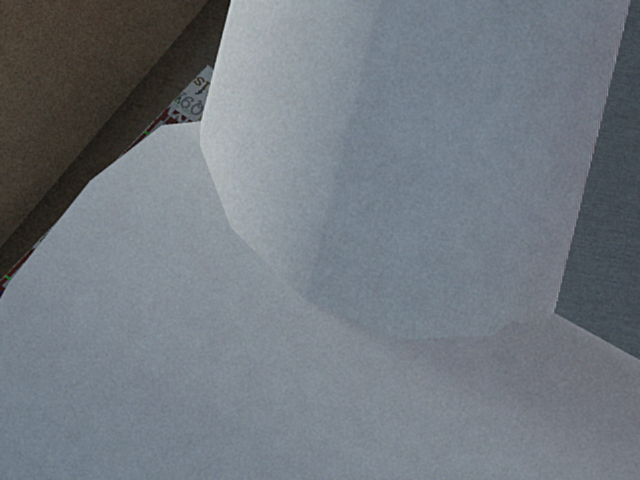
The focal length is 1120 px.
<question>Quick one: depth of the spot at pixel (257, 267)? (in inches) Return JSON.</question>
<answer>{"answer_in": 5.8}</answer>
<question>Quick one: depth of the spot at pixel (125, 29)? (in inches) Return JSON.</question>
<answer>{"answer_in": 21.5}</answer>
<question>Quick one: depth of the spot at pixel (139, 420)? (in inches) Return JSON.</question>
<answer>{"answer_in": 5.5}</answer>
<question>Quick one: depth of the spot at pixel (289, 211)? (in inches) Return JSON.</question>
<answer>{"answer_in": 5.8}</answer>
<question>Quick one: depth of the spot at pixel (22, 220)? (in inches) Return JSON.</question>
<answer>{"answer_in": 21.9}</answer>
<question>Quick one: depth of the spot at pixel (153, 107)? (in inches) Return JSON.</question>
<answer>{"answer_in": 23.2}</answer>
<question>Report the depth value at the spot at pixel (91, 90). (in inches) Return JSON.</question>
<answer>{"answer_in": 21.6}</answer>
